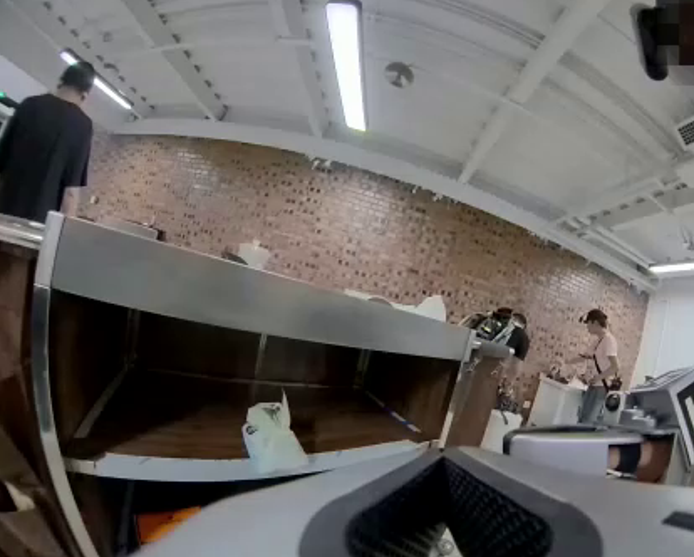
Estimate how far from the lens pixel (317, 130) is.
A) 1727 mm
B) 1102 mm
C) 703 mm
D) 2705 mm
D
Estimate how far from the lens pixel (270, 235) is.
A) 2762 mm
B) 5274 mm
A
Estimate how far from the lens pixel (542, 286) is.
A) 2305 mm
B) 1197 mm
A
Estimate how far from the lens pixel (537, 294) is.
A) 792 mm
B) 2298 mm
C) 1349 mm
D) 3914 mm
B
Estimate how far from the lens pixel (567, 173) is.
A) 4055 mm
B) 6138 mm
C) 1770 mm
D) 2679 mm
C
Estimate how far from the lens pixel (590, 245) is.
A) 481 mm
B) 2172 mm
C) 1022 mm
B
